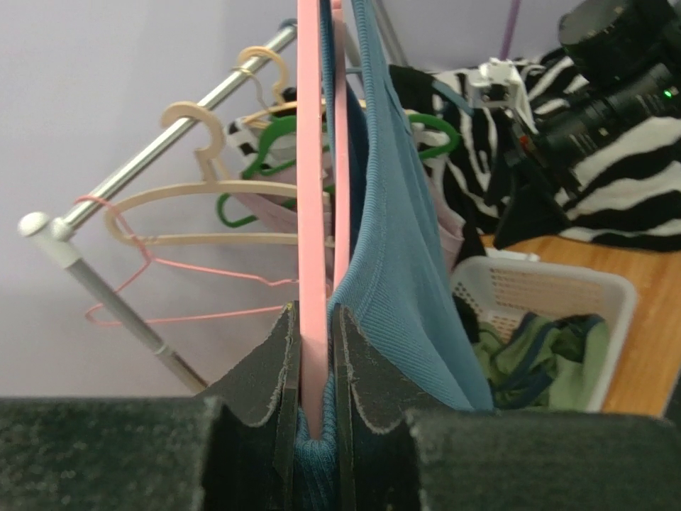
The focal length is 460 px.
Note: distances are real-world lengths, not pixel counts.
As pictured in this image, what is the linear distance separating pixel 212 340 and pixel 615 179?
0.790 meters

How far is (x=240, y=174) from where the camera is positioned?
694 mm

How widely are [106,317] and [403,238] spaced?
0.756m

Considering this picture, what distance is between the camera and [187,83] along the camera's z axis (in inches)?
32.15

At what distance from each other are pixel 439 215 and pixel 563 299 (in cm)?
23.7

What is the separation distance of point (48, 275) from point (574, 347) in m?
0.790

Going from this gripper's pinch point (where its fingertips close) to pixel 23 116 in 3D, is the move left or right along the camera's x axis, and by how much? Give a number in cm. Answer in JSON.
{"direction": "left", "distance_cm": 46.4}

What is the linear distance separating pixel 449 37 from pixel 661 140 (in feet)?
1.625

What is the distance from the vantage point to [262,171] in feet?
2.229

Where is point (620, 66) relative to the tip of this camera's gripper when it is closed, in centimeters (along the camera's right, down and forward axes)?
(23.8, -17.6, 23.9)

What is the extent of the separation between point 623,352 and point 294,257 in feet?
2.123

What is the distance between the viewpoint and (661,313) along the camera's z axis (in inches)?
27.12

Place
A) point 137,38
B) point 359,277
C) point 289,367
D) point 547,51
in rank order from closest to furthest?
point 289,367
point 359,277
point 137,38
point 547,51

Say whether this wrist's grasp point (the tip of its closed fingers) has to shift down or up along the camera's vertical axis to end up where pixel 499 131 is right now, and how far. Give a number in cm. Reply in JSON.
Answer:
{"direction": "up", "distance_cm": 15.8}

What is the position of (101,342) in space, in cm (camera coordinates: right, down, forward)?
(-42.2, 15.3, 78.7)

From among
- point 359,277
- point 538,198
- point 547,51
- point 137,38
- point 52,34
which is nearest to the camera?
point 359,277

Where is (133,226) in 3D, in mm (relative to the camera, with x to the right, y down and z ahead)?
(-366, -52, 793)

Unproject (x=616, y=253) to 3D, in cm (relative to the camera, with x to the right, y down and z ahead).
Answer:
(46.3, -0.3, 79.0)

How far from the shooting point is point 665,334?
666 mm

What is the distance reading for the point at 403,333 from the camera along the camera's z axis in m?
0.168

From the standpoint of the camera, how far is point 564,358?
0.623 metres

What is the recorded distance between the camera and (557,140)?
44.0cm

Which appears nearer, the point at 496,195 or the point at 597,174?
the point at 496,195

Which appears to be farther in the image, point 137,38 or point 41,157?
point 137,38

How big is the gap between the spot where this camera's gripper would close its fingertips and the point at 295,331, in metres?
0.035

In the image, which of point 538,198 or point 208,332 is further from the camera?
point 208,332

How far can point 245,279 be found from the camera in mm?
971
